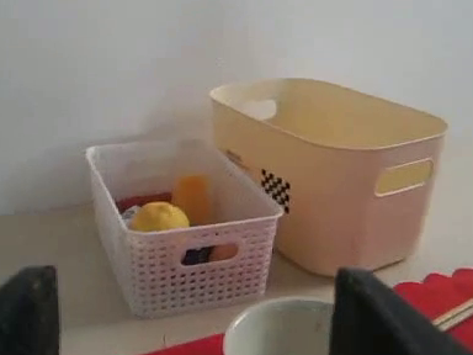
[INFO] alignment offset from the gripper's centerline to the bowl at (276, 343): 6.0 cm right / 22.3 cm down.
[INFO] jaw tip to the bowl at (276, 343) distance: 35.7 cm.
